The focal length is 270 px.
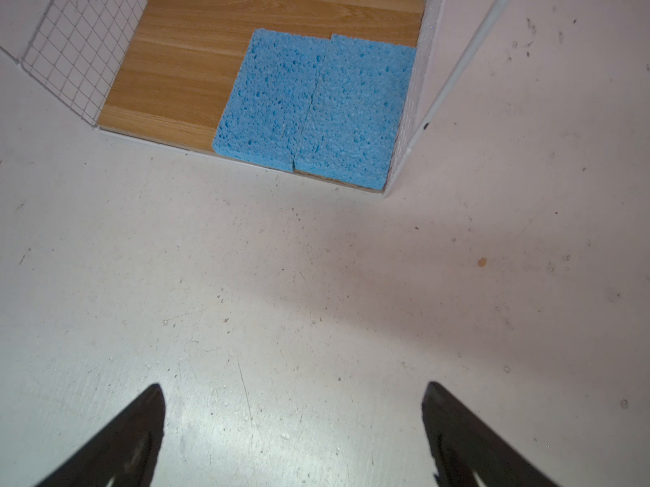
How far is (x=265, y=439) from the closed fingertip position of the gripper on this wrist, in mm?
154

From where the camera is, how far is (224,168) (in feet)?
0.834

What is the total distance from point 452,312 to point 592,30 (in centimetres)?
28.4

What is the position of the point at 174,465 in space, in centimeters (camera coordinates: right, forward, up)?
(-12.0, 20.3, -16.6)

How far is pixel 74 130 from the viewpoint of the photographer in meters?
0.259

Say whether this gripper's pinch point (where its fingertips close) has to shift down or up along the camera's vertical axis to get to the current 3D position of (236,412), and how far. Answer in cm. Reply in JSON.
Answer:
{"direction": "down", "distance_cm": 7.8}

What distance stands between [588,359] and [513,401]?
63 mm

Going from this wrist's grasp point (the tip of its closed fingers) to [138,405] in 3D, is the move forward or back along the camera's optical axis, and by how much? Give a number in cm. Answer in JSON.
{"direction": "back", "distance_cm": 1.8}

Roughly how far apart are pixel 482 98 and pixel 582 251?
0.147m

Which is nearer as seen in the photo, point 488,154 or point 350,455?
point 350,455

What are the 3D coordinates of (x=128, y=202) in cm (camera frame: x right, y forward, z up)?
(-19.3, 24.5, 3.8)

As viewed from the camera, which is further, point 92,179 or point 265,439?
point 92,179

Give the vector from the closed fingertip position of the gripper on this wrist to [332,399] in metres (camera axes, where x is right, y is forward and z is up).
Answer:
(0.019, 0.125, -0.065)

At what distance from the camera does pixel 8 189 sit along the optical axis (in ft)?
0.801

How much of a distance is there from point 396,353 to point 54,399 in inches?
11.58

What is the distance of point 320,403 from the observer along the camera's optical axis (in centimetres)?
21.7

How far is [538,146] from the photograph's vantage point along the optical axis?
0.265 m

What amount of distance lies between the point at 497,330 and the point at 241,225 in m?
0.225

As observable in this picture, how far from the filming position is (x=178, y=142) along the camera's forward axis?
246 mm

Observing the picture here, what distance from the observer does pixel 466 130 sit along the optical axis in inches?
10.52

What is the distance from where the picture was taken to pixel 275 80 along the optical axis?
0.243m

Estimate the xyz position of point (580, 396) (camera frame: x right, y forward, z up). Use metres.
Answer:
(0.183, 0.226, -0.104)

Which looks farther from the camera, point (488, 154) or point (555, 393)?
point (488, 154)

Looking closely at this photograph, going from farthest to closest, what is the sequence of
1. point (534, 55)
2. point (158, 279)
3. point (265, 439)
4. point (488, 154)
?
1. point (534, 55)
2. point (488, 154)
3. point (158, 279)
4. point (265, 439)

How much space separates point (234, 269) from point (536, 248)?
25.2cm

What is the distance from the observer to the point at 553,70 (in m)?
0.281

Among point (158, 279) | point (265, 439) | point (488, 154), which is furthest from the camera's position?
point (488, 154)
